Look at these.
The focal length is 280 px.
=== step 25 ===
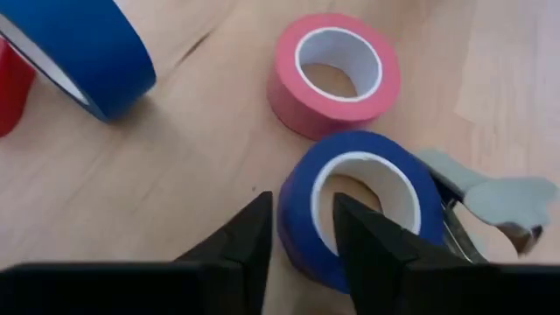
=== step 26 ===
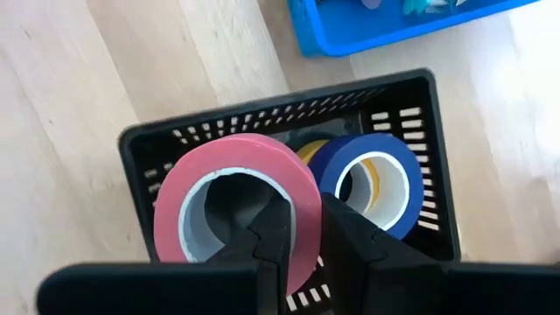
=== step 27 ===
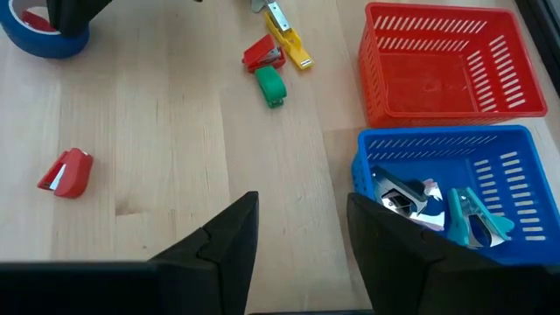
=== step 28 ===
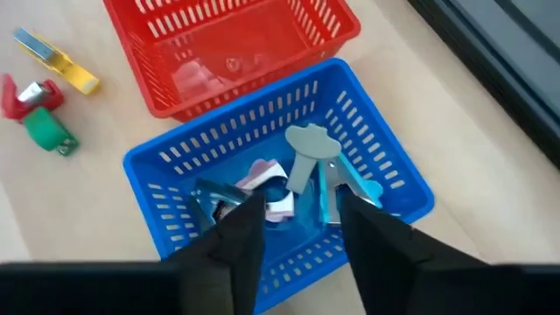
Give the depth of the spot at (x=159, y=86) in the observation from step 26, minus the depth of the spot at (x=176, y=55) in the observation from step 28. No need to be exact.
-81 mm

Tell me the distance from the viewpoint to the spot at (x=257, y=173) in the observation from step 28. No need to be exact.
roughly 203 mm

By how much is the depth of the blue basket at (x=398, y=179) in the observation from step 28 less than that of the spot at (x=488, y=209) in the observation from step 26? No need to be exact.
46 mm

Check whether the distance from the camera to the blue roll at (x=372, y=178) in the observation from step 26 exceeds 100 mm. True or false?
true

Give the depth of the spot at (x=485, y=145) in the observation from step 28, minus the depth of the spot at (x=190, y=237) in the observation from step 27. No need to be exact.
169 mm

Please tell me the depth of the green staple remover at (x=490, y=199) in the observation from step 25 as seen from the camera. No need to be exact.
roughly 98 mm

